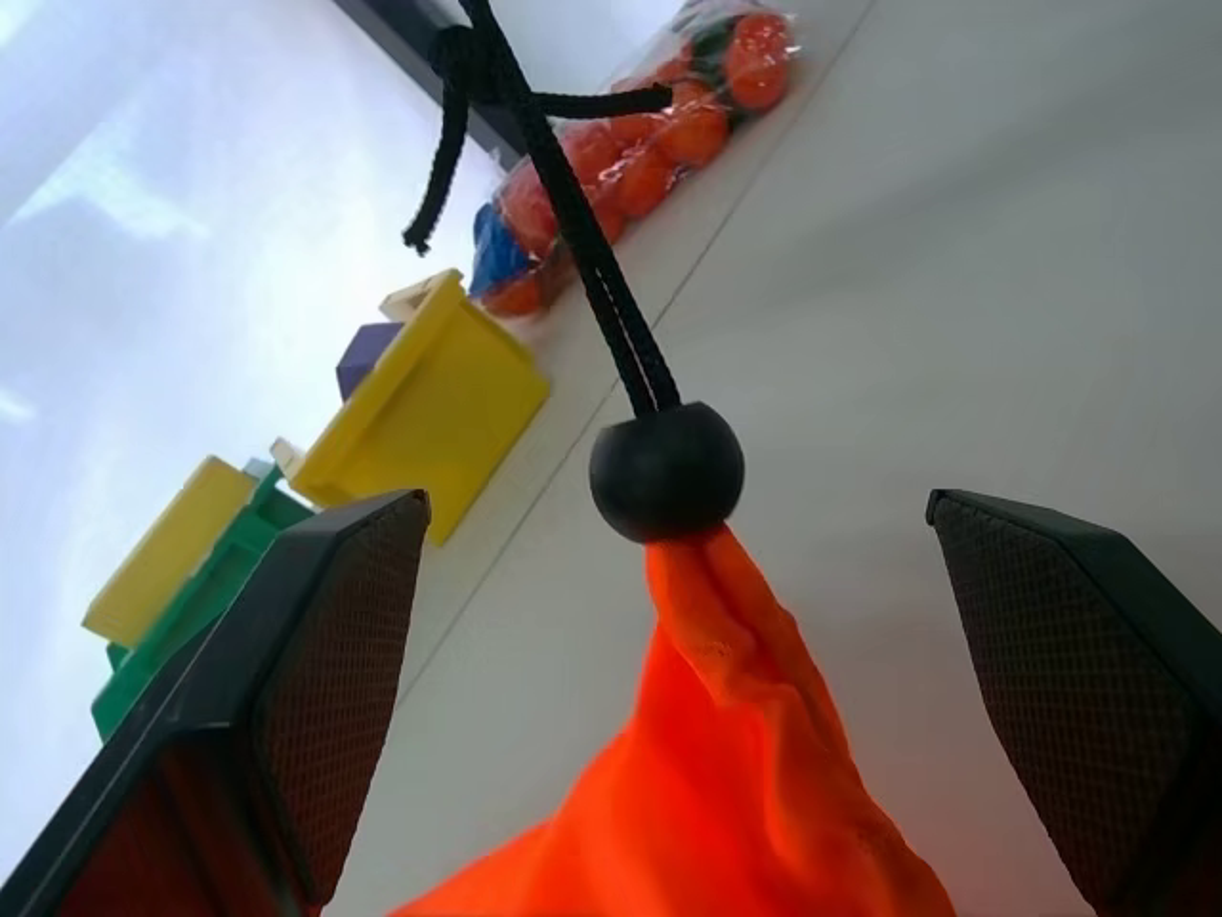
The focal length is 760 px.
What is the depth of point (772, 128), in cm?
36.7
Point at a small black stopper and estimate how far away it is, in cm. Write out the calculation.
Pixel: (669, 469)
Edge pixels: (594, 494), (742, 455)
Span in pixels = sqrt((742 - 594)**2 + (494 - 455)**2) = 153 px
Actual span ~ 2.0 cm
Distance from the camera = focal length * actual span / span in pixels = 760 * 2.0 / 153 = 9.9 cm
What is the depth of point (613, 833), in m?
0.12
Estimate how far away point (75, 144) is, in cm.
60.8
